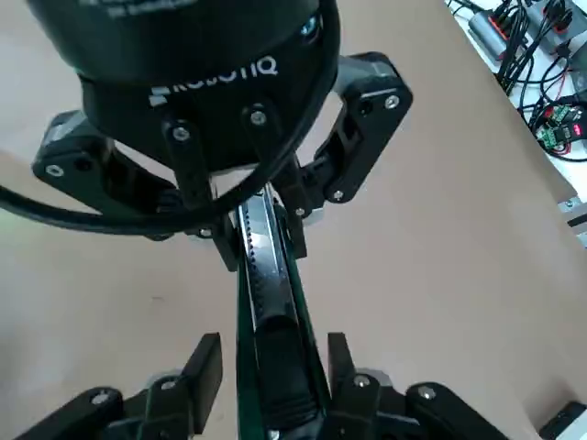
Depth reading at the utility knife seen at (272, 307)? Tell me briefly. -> Its depth is about 135 mm.
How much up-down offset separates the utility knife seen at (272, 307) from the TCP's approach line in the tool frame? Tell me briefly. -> Roughly 24 mm up.
